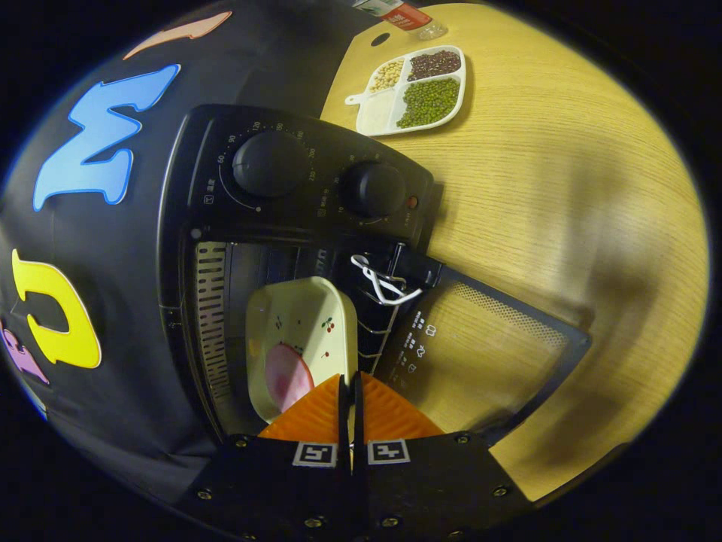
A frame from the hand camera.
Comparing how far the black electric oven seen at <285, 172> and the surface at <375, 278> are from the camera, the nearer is the black electric oven seen at <285, 172>.
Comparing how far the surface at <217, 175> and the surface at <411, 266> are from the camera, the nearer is the surface at <217, 175>.
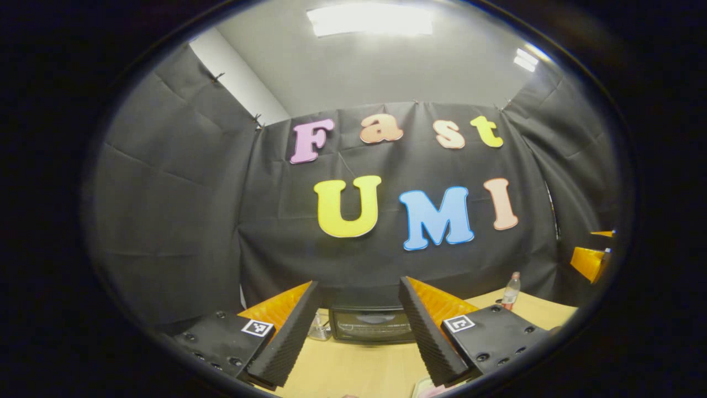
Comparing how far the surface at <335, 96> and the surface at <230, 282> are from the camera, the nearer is the surface at <230, 282>.
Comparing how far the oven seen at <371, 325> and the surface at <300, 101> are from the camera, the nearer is the oven seen at <371, 325>.
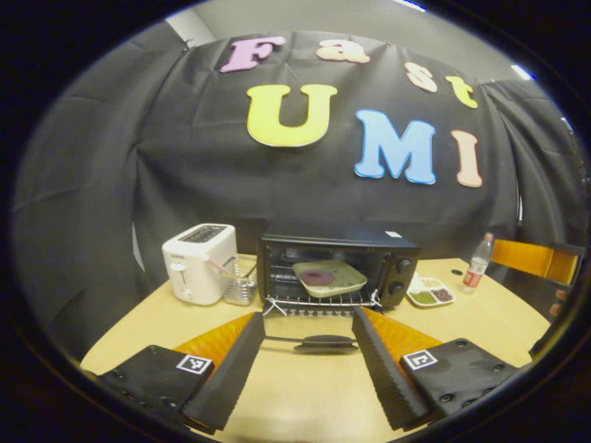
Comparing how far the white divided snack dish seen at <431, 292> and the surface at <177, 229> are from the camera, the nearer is the white divided snack dish seen at <431, 292>.
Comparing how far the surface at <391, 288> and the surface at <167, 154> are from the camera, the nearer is the surface at <391, 288>.
